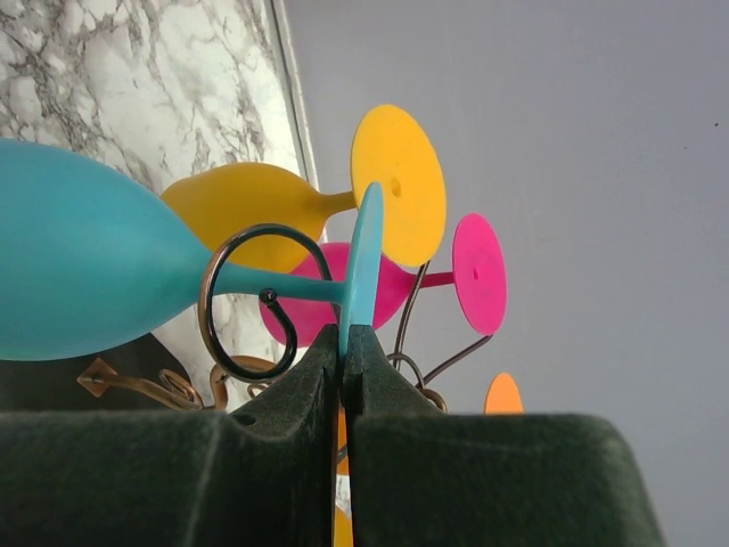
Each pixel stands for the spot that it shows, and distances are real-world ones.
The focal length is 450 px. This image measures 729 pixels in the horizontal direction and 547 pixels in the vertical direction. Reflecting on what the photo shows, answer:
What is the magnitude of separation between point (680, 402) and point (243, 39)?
0.699 meters

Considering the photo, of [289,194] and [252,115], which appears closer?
[289,194]

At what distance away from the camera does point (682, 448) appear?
0.511 meters

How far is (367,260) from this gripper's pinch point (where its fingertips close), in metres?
0.025

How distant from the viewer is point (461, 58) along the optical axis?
1.807 ft

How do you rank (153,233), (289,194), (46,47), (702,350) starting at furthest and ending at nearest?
1. (702,350)
2. (46,47)
3. (289,194)
4. (153,233)

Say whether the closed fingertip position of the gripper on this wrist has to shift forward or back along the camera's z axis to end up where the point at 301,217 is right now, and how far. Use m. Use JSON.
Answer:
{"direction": "forward", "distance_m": 0.092}

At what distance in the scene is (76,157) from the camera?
0.481 ft

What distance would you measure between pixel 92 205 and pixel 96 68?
38.6 centimetres

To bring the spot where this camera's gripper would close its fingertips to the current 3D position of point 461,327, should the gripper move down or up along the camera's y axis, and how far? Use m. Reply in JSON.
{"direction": "down", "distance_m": 0.054}

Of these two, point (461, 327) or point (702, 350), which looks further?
point (461, 327)

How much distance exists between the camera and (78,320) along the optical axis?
0.137 m

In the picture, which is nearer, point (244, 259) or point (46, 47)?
point (244, 259)

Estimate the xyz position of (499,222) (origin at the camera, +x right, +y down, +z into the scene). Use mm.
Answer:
(169, -67, 570)

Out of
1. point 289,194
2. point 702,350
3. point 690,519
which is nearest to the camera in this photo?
point 289,194

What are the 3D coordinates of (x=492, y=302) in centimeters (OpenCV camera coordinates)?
(8.2, 1.7, 29.2)

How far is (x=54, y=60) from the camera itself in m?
0.399

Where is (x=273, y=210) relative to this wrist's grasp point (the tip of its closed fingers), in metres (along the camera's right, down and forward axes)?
(-0.043, -0.054, 0.093)

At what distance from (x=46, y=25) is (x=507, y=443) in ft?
1.722

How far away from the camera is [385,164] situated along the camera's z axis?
208 mm

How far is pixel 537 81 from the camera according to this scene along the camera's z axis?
1.682 feet

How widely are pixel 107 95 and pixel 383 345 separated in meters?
0.483

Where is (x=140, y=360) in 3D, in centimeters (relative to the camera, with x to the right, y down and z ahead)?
(-21.5, 8.1, 42.3)

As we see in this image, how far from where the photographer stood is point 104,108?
43.2 centimetres

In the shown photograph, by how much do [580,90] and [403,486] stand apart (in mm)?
561

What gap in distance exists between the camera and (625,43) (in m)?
0.461
